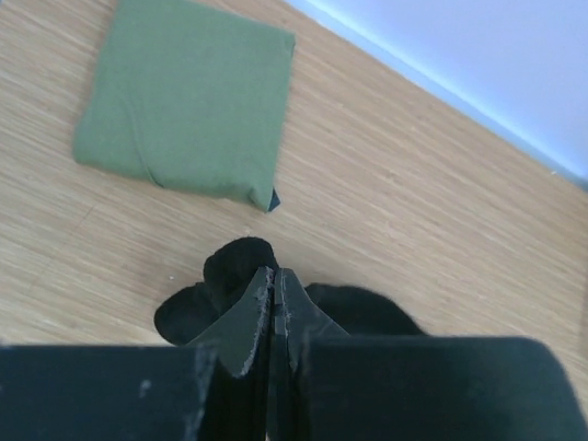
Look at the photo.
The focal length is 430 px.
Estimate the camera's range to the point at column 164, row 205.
45.4 centimeters.

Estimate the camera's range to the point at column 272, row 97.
49.8 centimeters.

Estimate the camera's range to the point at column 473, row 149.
64.6 centimeters.

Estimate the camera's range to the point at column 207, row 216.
46.8 centimeters.

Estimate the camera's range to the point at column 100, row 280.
41.2 centimeters.

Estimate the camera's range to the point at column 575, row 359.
62.3 centimeters.

